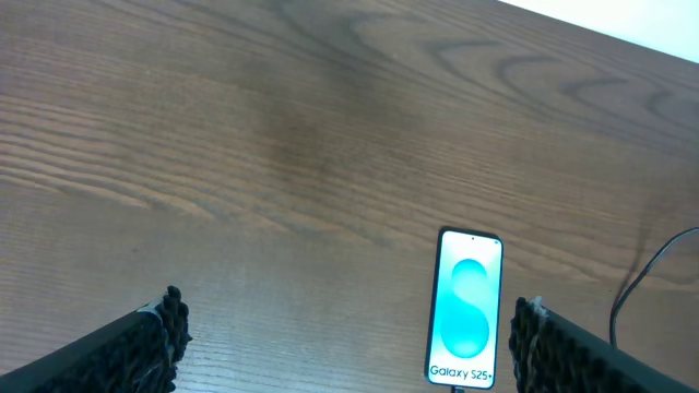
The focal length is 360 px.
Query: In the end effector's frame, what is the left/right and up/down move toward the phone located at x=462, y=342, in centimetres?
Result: 11.6cm right; 22.9cm down
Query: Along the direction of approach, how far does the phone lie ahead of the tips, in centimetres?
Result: 19.6cm
